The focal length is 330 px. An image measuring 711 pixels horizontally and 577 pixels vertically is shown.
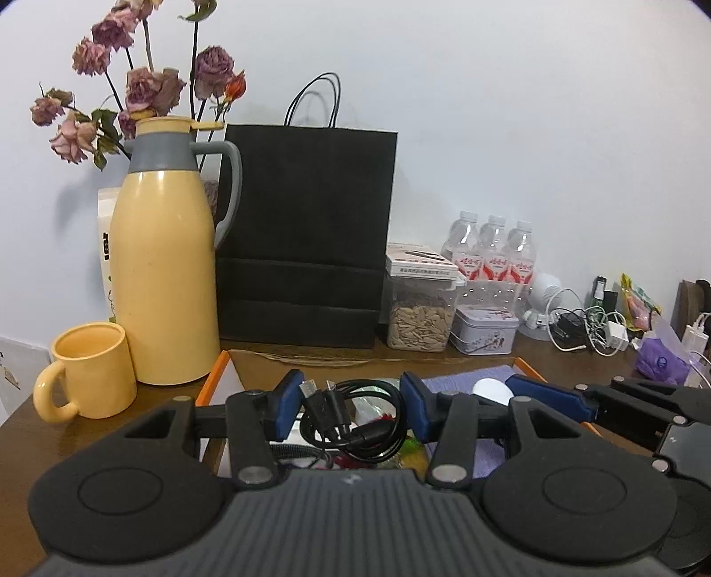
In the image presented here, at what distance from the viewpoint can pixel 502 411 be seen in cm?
9.7

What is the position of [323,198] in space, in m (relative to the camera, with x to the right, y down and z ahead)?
(-0.042, -0.138, 0.454)

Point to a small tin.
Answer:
(485, 331)

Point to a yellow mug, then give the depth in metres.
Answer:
(89, 373), 0.248 metres

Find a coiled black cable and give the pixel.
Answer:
(351, 422)

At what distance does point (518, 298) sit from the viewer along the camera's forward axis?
605 mm

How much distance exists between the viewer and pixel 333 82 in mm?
494

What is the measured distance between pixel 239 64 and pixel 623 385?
2.208ft

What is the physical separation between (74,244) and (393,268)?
0.665 m

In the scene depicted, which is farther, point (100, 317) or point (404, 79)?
point (100, 317)

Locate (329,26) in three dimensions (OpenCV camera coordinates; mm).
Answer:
(-43, -490, 455)

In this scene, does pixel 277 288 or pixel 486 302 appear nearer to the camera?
pixel 277 288

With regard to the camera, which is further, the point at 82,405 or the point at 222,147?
the point at 222,147

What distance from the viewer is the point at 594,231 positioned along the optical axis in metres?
0.621

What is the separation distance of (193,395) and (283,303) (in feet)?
0.652

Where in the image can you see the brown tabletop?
(27, 426)

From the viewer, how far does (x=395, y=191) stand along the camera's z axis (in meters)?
0.568

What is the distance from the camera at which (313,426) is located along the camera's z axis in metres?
0.137

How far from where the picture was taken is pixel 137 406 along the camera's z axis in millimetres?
300

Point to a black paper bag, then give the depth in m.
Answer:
[307, 231], 0.467 m

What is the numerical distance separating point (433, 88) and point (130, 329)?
612 millimetres

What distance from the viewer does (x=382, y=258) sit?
1.565ft

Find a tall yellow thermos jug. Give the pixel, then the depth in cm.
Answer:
(160, 284), 31.8 cm
